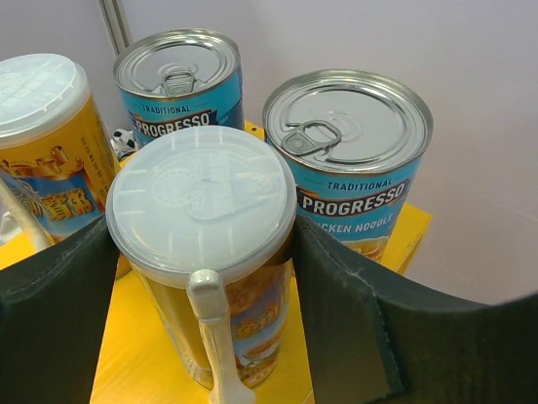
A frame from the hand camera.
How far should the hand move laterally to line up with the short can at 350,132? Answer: 0.071 metres to the right
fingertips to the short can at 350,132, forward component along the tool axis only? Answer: 0.060 metres
